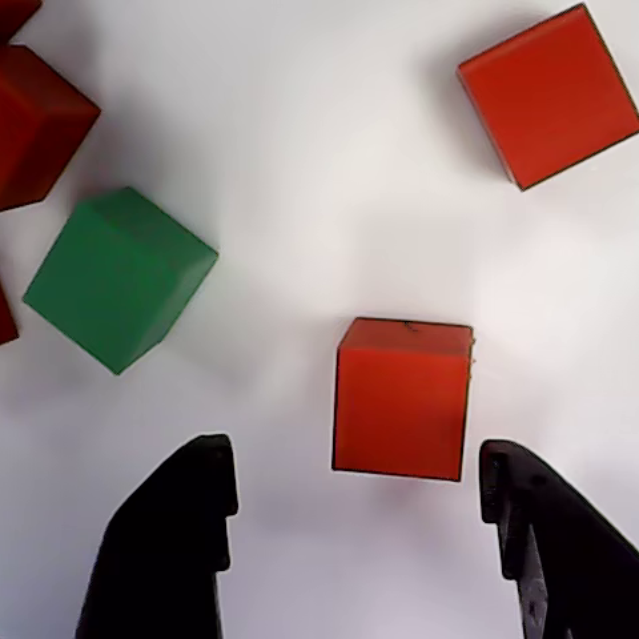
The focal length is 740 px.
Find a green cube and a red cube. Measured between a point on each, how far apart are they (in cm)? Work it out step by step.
Green cube: at (124, 266), depth: about 11.0 cm
Red cube: at (402, 376), depth: about 11.4 cm
Difference across the image: about 4.8 cm
Depth difference = 11.4 - 11.0 = 0.4 cm
Distance = sqrt(difference across the image^2 + depth difference^2) = sqrt(4.8^2 + 0.4^2) = 4.8 cm
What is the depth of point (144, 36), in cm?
12.4
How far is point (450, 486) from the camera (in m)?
0.132
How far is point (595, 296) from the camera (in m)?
0.127
